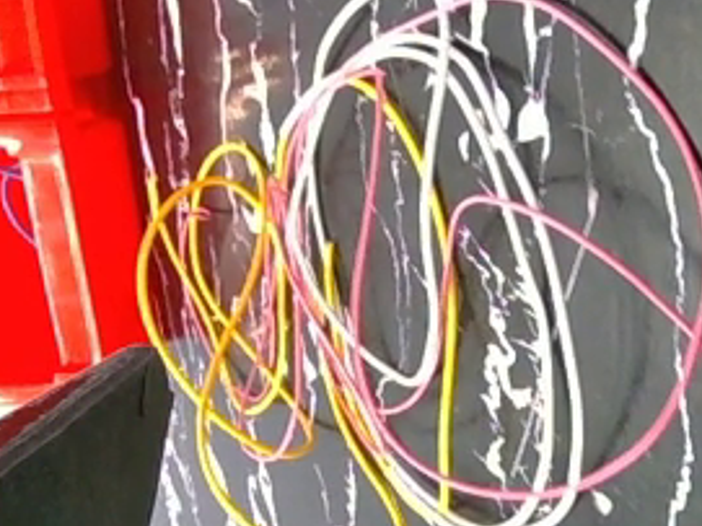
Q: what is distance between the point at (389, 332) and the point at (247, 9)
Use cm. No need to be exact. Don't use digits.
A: Ten centimetres.
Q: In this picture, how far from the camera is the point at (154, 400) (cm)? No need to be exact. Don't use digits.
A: Fifteen centimetres.
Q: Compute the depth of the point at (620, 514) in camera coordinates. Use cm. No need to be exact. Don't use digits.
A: Nineteen centimetres.
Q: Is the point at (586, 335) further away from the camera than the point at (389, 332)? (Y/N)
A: N.
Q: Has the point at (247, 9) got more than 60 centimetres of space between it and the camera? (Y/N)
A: N.
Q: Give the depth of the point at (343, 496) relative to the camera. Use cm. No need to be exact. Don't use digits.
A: Thirty-one centimetres.
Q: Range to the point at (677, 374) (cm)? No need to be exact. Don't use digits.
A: Sixteen centimetres.
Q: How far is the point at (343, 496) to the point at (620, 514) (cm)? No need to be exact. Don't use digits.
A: Fourteen centimetres.
